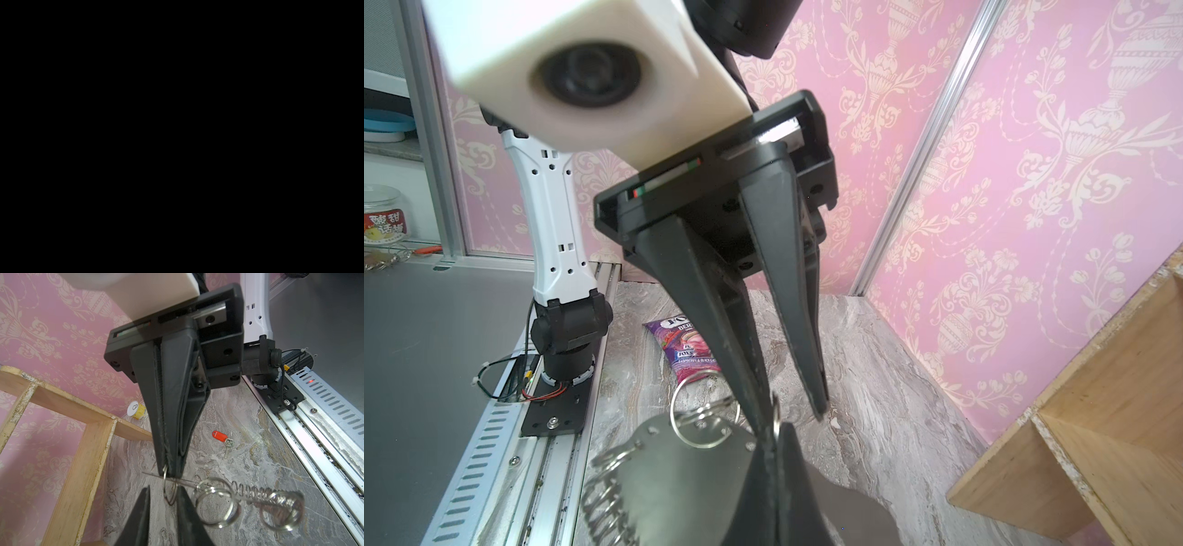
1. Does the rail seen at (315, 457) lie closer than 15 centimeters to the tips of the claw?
no
